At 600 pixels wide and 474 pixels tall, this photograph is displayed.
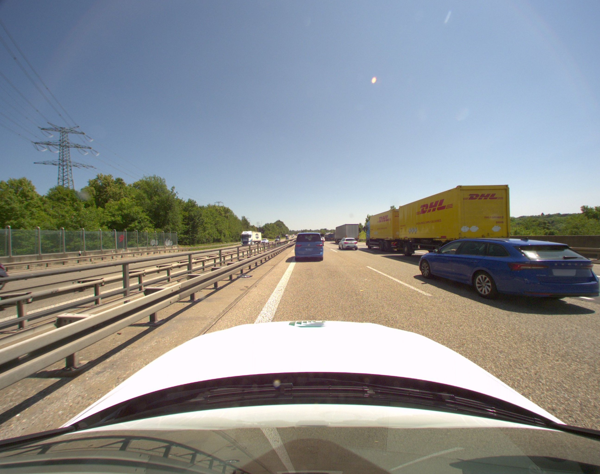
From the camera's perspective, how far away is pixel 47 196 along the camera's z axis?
42842mm

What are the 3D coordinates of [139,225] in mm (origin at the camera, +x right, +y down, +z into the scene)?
(-26468, -1629, 36081)

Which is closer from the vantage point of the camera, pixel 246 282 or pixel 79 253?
pixel 246 282

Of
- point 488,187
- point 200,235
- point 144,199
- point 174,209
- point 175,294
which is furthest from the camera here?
point 200,235

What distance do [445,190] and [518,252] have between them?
341 inches

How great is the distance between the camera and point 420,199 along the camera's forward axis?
15.2 metres

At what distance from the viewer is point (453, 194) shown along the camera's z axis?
11.7 meters

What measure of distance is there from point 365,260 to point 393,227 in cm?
721

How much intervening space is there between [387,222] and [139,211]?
1463 inches

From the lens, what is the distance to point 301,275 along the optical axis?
906cm

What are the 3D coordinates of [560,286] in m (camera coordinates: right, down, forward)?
(4.78, 0.94, 4.18)

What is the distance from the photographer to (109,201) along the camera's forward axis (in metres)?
41.1

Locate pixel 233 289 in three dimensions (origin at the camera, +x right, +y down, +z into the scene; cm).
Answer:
(-204, 153, 646)

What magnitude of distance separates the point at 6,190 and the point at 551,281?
58612 millimetres

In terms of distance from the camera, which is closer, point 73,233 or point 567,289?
point 567,289

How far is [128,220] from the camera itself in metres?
35.1

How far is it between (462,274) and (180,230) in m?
53.8

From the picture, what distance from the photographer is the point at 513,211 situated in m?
11.0

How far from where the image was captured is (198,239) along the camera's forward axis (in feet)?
182

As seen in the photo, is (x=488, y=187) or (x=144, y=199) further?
(x=144, y=199)

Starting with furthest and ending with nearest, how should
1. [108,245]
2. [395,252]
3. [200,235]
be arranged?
1. [200,235]
2. [108,245]
3. [395,252]

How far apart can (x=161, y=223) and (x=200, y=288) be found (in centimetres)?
4481

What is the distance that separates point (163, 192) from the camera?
42181 millimetres
